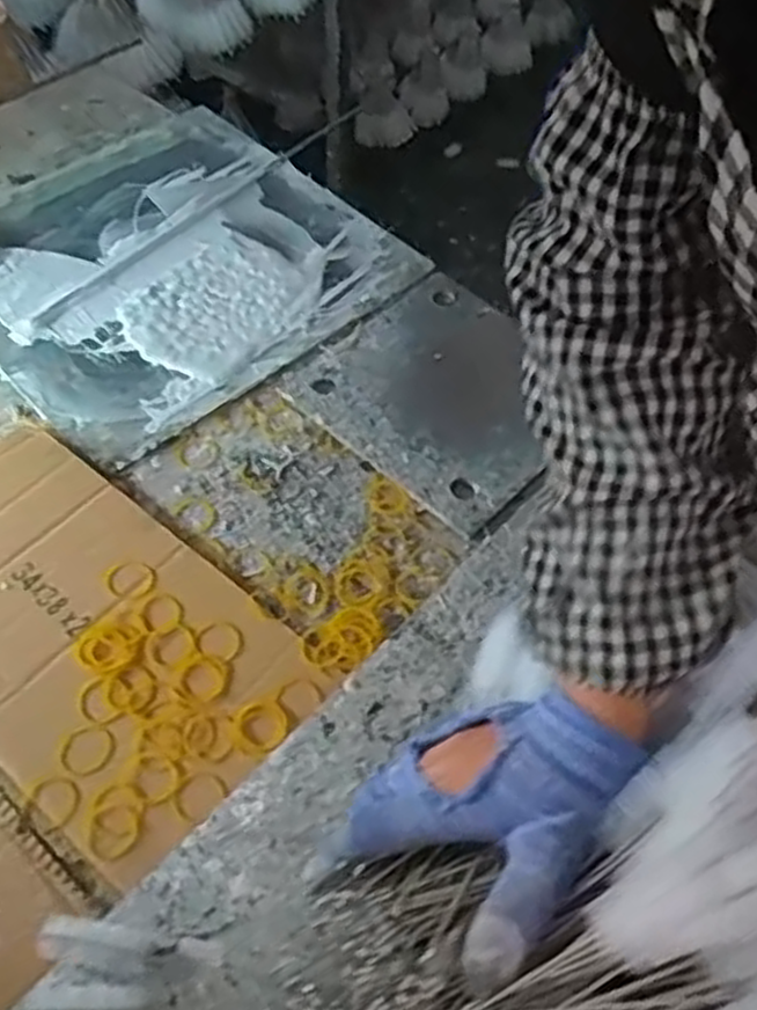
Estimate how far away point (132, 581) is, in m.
0.59
